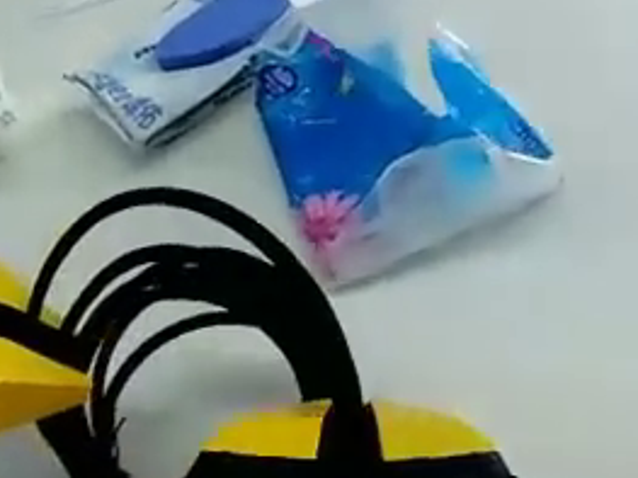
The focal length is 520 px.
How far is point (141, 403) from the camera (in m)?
0.185
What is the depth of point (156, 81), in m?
0.294
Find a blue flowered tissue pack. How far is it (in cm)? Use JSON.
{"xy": [384, 175], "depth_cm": 17.9}
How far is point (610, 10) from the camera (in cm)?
27.7
